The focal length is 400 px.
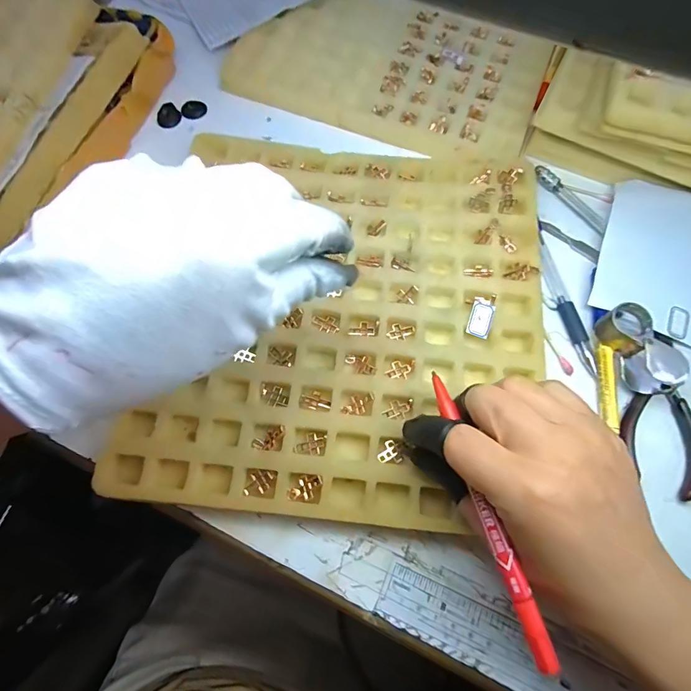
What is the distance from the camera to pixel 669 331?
0.894 feet

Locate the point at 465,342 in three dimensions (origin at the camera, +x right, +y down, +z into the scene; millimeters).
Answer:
(78, -2, 260)

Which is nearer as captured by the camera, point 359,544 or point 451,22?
point 359,544

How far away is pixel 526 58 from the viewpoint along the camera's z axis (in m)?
0.35

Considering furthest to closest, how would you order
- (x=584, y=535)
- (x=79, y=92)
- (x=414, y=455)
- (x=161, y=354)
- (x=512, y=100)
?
(x=512, y=100)
(x=79, y=92)
(x=414, y=455)
(x=584, y=535)
(x=161, y=354)

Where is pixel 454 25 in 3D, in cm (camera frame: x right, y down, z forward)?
(9.9, -29.1, 36.5)

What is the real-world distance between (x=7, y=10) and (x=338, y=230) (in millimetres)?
333

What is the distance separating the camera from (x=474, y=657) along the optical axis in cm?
21.2

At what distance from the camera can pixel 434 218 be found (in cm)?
29.5

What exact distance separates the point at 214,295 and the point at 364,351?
0.14 m

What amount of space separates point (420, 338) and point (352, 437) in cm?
7.8

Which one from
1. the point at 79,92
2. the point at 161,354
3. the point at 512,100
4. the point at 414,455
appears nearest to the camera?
the point at 161,354

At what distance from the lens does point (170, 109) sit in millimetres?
333

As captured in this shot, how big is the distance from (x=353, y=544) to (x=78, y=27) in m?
0.42

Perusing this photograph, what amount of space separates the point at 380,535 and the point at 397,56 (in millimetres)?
375

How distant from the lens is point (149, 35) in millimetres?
313

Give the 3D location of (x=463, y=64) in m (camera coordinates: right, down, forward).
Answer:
(0.102, -0.243, 0.347)

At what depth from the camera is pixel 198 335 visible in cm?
13.1

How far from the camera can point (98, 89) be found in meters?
0.28

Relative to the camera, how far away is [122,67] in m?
0.29

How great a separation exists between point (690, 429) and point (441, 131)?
272 millimetres

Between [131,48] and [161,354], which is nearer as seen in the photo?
[161,354]

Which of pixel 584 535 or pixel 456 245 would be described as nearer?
pixel 584 535
